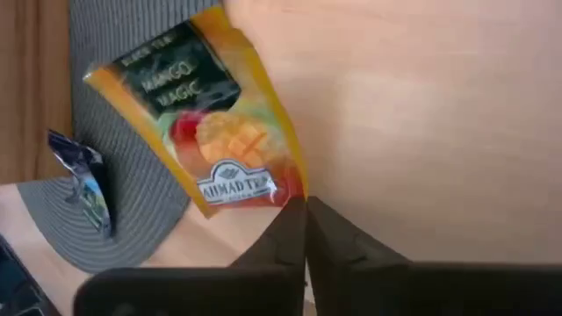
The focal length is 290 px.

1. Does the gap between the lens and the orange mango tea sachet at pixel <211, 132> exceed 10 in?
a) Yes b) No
b) No
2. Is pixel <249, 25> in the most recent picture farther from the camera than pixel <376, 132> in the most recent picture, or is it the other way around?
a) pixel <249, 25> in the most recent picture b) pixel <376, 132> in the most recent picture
a) pixel <249, 25> in the most recent picture
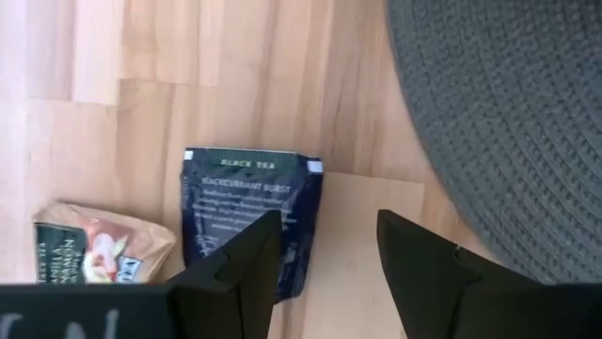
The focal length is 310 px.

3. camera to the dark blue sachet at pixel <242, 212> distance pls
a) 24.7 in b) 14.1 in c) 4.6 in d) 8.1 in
c) 4.6 in
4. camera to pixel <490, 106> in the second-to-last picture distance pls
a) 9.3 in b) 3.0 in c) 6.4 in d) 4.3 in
b) 3.0 in
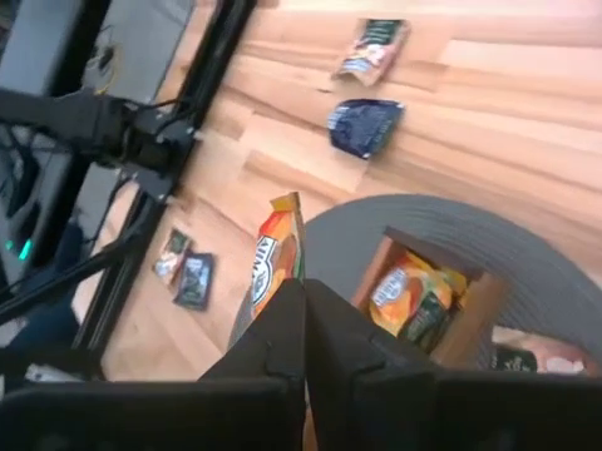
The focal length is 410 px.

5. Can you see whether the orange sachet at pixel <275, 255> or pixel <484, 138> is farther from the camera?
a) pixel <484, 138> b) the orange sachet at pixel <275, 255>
a) pixel <484, 138>
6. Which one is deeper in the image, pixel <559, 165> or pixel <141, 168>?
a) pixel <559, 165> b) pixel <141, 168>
b) pixel <141, 168>
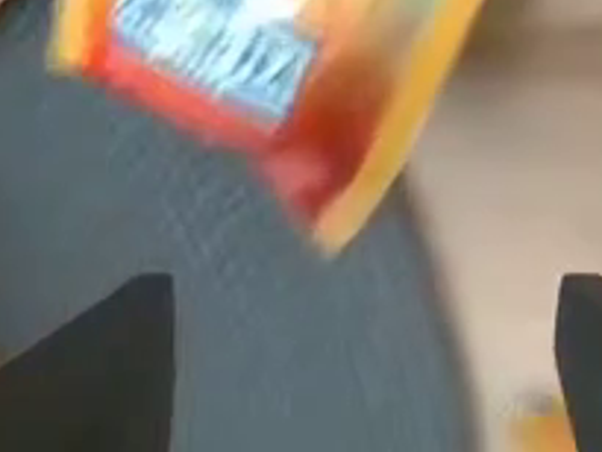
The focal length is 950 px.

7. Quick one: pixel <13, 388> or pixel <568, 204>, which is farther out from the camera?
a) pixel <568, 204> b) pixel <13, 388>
a) pixel <568, 204>
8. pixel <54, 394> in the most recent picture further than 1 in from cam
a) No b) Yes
b) Yes
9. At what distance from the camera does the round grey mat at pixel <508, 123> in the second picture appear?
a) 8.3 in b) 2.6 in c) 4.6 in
c) 4.6 in
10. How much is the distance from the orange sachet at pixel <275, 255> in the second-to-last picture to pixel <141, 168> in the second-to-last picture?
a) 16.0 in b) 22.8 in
b) 22.8 in
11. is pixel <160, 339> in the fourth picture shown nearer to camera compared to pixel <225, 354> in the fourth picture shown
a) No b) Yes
b) Yes
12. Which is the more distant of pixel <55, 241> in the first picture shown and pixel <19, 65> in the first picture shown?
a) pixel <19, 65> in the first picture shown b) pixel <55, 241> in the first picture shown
b) pixel <55, 241> in the first picture shown
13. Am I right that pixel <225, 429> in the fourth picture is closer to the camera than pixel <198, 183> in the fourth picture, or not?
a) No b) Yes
a) No
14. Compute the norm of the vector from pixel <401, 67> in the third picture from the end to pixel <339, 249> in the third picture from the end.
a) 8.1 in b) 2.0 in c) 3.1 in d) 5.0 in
c) 3.1 in
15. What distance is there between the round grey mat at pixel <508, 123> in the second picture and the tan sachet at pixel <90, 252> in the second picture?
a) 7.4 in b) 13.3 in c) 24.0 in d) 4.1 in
a) 7.4 in
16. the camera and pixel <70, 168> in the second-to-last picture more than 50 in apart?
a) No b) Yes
a) No
